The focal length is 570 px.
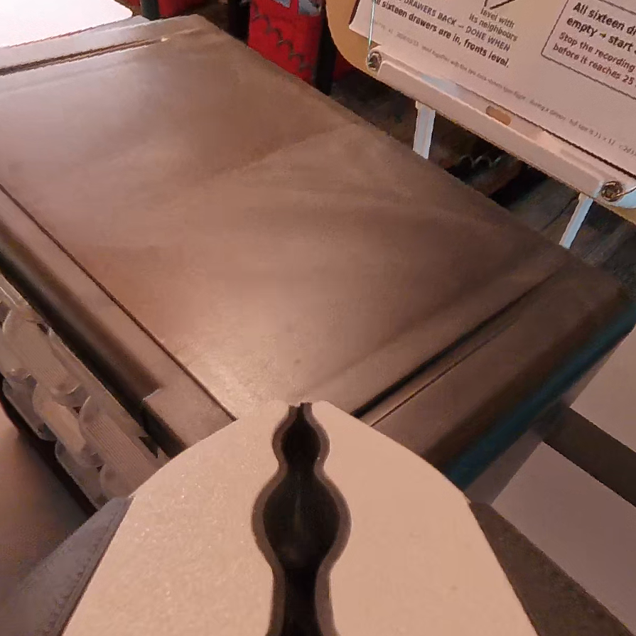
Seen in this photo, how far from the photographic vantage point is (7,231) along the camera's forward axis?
0.599 feet

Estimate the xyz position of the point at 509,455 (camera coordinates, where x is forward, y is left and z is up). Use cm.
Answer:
(20.2, -6.9, -5.2)

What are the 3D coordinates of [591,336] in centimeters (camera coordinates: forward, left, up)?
(19.2, -8.9, -1.0)

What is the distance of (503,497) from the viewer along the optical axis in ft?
1.265

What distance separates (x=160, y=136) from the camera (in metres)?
0.232

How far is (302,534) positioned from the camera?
0.413 feet

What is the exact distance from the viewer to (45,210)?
192 mm

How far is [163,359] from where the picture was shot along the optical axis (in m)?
0.153

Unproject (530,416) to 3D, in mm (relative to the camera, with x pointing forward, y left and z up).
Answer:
(173, -65, -33)

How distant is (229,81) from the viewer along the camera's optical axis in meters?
0.272

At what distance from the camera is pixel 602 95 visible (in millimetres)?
382

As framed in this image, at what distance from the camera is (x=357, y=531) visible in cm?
8.4
